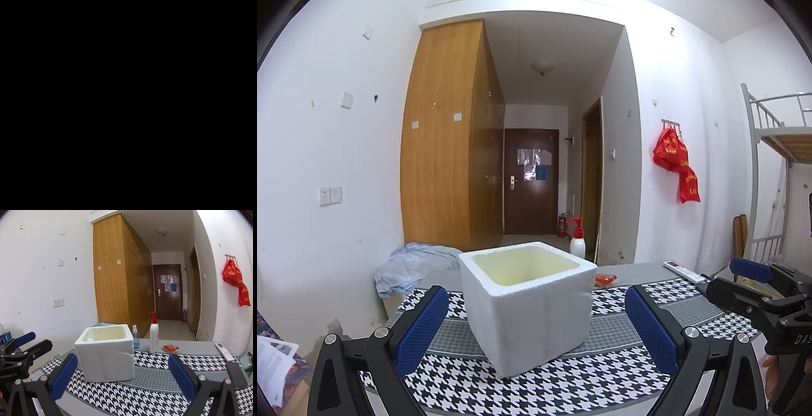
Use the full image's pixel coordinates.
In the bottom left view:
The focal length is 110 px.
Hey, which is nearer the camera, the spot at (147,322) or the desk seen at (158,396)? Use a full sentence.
Looking at the spot at (147,322) and the desk seen at (158,396), the camera sits closer to the desk seen at (158,396).

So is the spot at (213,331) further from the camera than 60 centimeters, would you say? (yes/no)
yes

